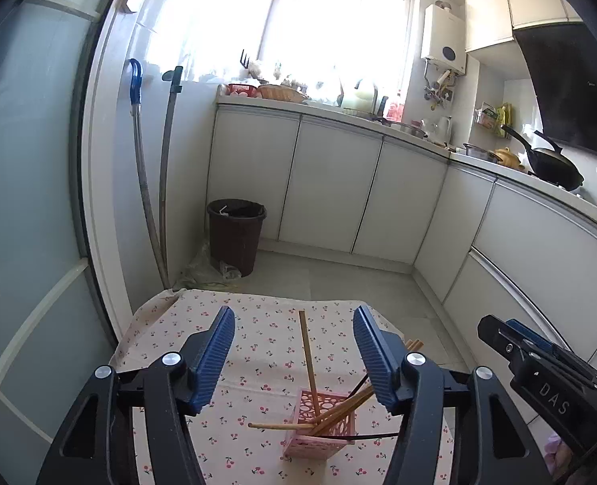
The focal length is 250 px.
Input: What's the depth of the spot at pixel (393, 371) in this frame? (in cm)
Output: Approx. 7.7 cm.
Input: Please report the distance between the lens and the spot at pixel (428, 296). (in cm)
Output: Approx. 117.8 cm.
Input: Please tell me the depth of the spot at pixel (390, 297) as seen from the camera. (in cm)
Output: Approx. 116.3 cm.
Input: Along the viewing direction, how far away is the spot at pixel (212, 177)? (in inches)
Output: Approx. 44.7 in.
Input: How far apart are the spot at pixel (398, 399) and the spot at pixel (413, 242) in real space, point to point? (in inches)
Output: Approx. 54.0 in.
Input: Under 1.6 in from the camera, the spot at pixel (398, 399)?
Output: No.
